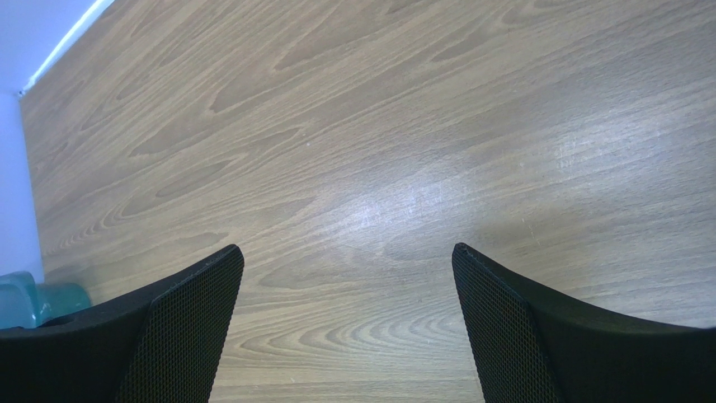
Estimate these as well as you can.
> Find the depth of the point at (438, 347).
30.1 cm
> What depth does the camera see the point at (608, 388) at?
5.8 cm
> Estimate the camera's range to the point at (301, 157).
36.8 cm
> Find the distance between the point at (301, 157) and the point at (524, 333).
30.9 cm
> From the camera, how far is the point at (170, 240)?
48.4 cm
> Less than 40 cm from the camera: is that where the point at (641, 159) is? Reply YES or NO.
YES
